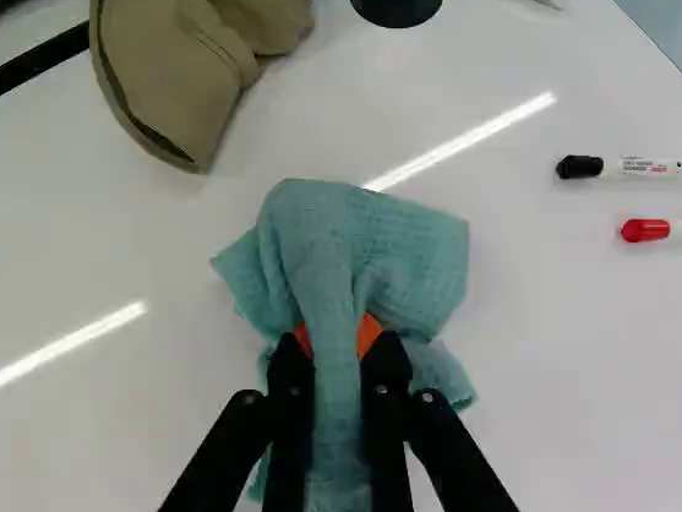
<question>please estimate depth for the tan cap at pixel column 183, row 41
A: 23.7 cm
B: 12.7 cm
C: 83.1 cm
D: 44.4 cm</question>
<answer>A</answer>
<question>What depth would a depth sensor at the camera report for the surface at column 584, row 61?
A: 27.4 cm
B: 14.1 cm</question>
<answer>A</answer>
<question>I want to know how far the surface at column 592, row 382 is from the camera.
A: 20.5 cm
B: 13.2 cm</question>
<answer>A</answer>
